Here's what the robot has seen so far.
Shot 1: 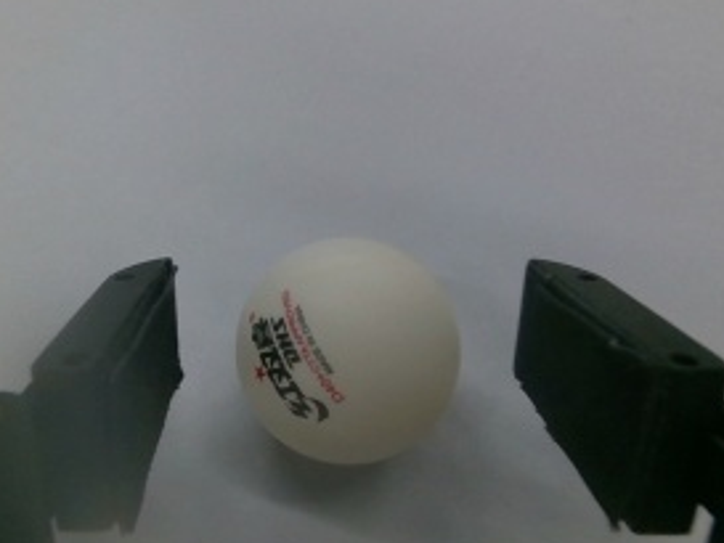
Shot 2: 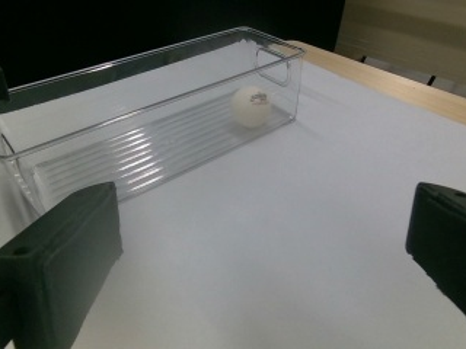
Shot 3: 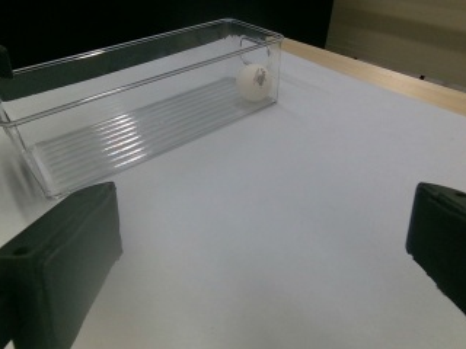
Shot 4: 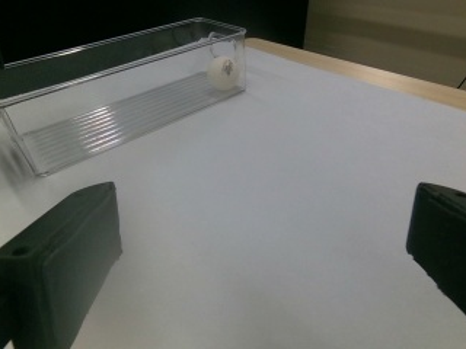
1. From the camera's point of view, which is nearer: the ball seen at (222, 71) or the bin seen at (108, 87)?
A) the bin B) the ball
A
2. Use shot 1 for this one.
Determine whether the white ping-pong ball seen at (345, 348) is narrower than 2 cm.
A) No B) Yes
A
